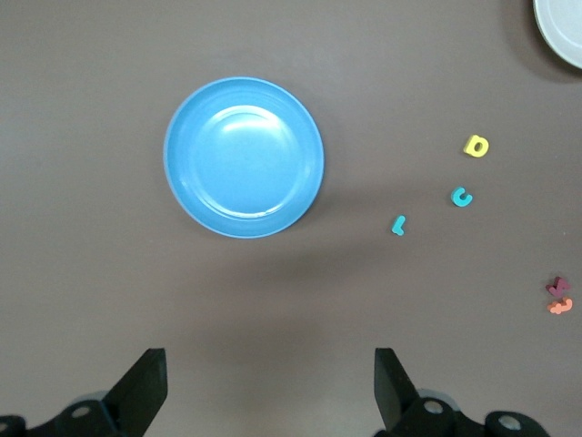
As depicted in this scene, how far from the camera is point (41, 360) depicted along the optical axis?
54.1cm

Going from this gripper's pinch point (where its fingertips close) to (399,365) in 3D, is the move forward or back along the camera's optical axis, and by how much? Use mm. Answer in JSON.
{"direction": "back", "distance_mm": 32}

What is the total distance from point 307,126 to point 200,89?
135 millimetres

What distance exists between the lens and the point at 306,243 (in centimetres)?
48.5

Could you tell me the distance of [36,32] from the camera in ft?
1.40

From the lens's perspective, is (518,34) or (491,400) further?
(491,400)

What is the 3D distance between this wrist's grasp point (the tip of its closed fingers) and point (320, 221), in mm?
323

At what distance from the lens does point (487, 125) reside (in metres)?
0.44

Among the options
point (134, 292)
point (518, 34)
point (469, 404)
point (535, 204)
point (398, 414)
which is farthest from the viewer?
point (469, 404)

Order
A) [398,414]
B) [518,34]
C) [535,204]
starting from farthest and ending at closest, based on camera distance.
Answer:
[535,204]
[518,34]
[398,414]

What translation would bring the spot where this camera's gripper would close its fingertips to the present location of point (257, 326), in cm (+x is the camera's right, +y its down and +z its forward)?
(-4.3, 9.0, 35.3)

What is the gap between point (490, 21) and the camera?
1.359ft

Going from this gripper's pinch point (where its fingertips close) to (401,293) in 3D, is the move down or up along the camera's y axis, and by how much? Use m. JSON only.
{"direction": "down", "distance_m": 0.039}

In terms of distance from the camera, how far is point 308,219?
0.48 m

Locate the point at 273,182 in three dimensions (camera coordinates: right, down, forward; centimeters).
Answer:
(-2.7, -5.2, 46.1)

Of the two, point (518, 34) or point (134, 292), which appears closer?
point (518, 34)

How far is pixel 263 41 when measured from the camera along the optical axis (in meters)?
0.42

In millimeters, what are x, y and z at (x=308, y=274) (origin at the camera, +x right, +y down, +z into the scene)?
(21, 73, 496)

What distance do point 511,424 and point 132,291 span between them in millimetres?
510

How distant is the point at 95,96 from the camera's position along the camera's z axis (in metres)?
0.44

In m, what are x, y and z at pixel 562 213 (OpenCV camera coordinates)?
(0.360, -0.012, 0.468)

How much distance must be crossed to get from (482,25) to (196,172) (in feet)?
1.28

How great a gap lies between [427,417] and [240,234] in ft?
1.26

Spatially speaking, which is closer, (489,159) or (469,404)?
(489,159)

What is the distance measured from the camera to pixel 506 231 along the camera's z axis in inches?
18.71

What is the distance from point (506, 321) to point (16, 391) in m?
0.76

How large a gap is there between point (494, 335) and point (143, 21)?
0.63 m
